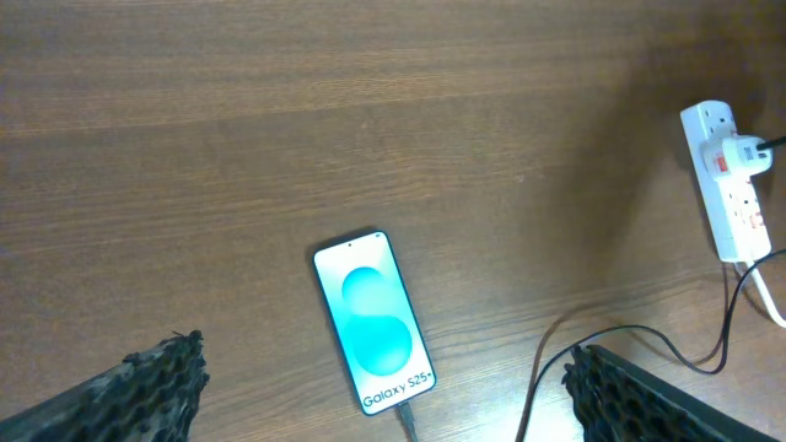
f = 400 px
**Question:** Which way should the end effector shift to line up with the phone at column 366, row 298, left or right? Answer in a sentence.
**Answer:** With the gripper as reference, the phone at column 366, row 298 sits to the left.

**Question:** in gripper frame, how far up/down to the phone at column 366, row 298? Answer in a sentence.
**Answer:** For the arm to point straight at the phone at column 366, row 298, its up/down shift in the end effector's frame is 15.6 cm down.

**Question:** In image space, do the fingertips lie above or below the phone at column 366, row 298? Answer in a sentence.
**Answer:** The fingertips appear below the phone at column 366, row 298 in the picture.

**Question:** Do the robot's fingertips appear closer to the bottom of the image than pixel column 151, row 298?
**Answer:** Yes.

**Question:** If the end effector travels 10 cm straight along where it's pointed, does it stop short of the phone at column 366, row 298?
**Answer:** Yes.

